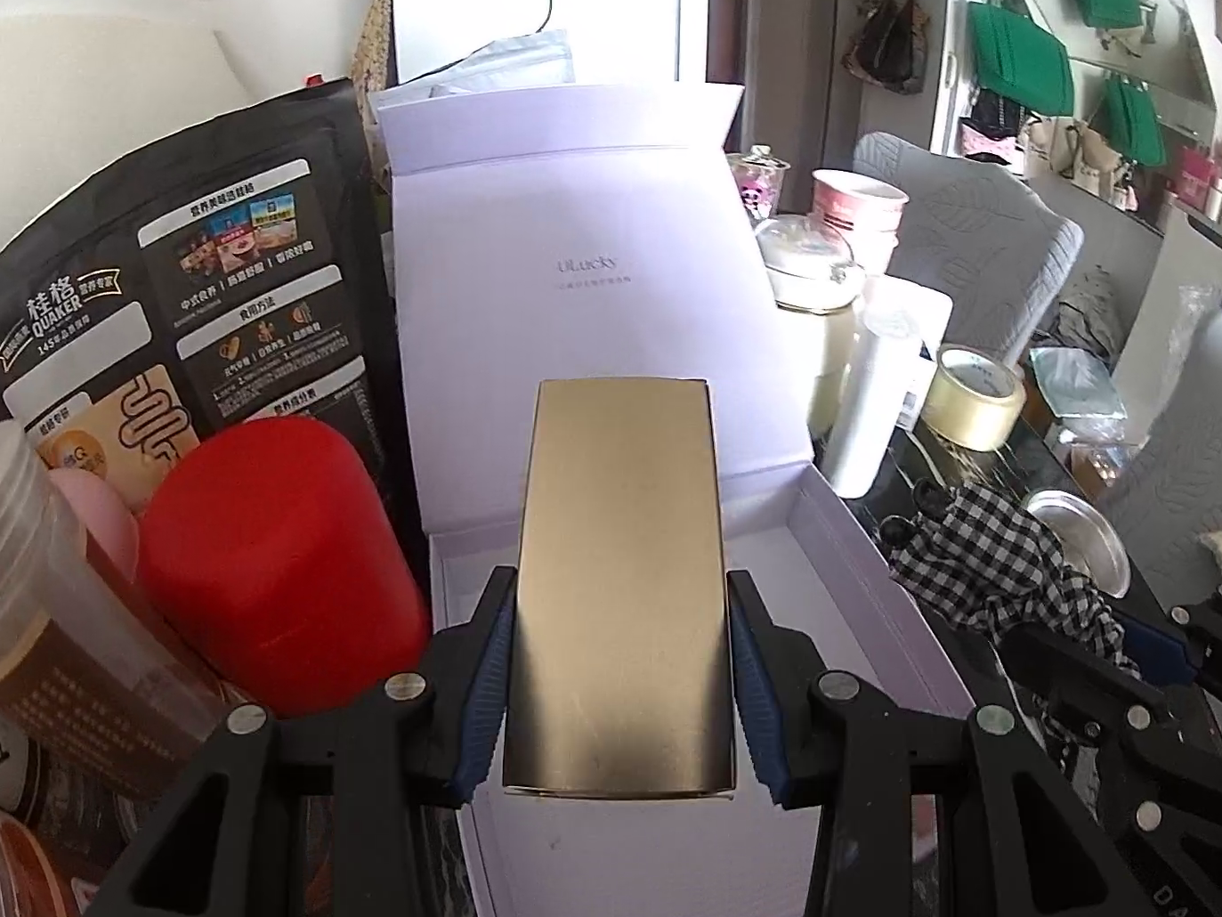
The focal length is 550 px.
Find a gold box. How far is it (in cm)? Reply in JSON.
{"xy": [619, 675], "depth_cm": 10.1}
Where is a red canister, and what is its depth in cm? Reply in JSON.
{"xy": [269, 550], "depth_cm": 14.7}
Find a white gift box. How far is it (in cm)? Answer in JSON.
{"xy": [575, 232], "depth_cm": 30.9}
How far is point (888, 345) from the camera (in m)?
0.29
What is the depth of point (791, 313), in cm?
33.1
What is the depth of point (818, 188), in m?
0.41
